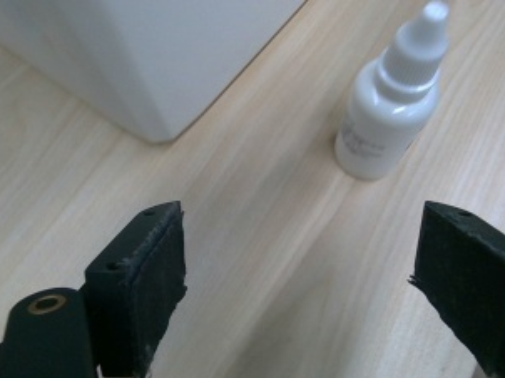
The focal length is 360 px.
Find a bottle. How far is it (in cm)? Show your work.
Pixel: (393, 99)
Endpoints: (366, 65), (432, 114)
Size in pixels = sqrt((432 - 366)**2 + (114 - 65)**2) = 82 px
Actual size ~ 3.0 cm
Depth = focal length * actual size / size in pixels = 360 * 3.0 / 82 = 13.2 cm
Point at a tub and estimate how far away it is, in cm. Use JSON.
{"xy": [124, 51], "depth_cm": 11.5}
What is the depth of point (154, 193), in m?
0.17
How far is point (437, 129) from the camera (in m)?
0.18
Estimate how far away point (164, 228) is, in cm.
8.4
